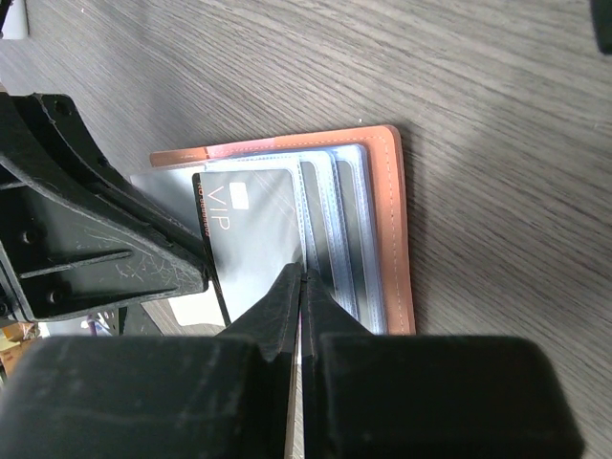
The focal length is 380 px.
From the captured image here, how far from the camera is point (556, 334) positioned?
0.351ft

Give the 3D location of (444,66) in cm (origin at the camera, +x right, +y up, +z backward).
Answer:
(3.9, 4.7, -10.7)

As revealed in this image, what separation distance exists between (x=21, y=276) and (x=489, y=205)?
183 mm

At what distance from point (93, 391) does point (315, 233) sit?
0.368 feet

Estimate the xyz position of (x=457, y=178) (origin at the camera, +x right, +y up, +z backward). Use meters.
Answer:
(0.046, 0.015, -0.114)

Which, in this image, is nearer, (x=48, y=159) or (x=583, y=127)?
(x=583, y=127)

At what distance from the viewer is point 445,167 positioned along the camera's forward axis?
4.55 inches

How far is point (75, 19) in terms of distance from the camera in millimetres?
267

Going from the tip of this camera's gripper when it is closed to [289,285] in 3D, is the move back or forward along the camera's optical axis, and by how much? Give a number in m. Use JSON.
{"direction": "back", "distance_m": 0.032}

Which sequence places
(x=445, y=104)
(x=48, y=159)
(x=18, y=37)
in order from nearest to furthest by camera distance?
1. (x=445, y=104)
2. (x=48, y=159)
3. (x=18, y=37)

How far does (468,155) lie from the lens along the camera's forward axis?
11.0cm

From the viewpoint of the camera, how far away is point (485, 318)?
4.74 inches

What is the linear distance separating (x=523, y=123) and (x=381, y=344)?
9.0 cm

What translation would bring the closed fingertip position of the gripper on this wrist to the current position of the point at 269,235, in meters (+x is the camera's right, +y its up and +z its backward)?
(-0.013, 0.015, -0.007)

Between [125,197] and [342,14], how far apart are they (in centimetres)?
12.2

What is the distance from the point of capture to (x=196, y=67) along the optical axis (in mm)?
186

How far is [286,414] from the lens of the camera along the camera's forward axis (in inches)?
2.43

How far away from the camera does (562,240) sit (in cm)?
9.9

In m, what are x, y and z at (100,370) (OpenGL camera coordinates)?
(-0.018, -0.012, -0.032)

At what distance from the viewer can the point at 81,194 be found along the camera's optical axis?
0.154 m

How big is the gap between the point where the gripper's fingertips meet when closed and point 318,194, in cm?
3.5

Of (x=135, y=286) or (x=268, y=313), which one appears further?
(x=135, y=286)

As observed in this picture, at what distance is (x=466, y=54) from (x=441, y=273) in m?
0.068

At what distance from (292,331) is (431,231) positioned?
0.214 feet

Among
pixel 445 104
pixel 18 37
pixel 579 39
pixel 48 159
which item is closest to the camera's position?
pixel 579 39

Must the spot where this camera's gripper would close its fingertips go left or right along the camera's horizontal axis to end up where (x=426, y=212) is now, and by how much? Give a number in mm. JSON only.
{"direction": "right", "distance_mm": 42}

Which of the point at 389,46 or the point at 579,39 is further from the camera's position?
the point at 389,46
